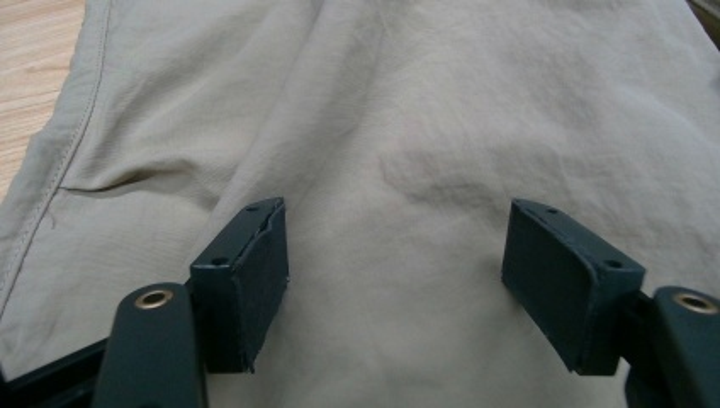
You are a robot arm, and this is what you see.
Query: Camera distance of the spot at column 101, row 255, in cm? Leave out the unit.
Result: 10.9
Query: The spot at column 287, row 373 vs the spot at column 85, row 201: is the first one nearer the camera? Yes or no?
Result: yes
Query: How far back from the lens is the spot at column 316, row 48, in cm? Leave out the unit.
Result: 14.0
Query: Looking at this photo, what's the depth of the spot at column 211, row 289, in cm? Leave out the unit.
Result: 6.6
